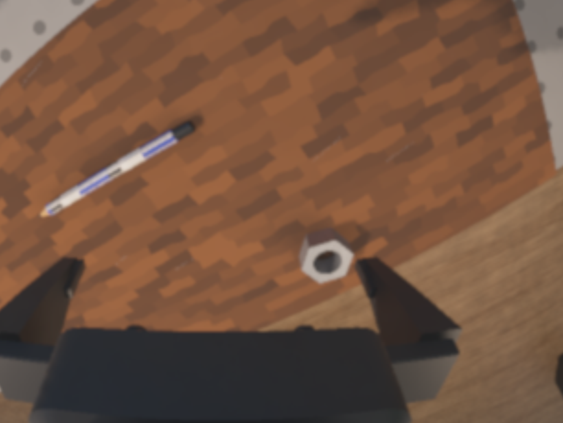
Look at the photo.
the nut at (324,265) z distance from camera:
29.8 centimetres.
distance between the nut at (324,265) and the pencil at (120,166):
15.7 centimetres.
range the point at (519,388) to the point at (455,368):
66.0 centimetres.
